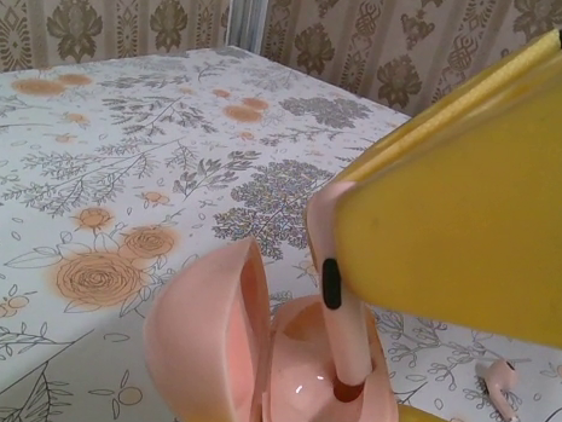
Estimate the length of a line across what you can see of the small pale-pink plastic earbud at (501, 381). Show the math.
Physical size: about 3.0 cm
Opposite edges: (500, 359), (503, 418)
Size in the image = sqrt((503 - 500)^2 + (418 - 359)^2) = 59 px
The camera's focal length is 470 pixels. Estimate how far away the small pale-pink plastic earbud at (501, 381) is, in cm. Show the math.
Distance from the camera = focal length * physical size / size in the image = 470 * 3.0 / 59 = 23.9 cm
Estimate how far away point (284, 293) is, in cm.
27.0
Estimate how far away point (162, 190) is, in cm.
32.7
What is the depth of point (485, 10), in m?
0.578
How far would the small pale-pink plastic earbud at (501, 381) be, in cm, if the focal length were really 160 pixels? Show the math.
Distance from the camera = focal length * physical size / size in the image = 160 * 3.0 / 59 = 8.1 cm
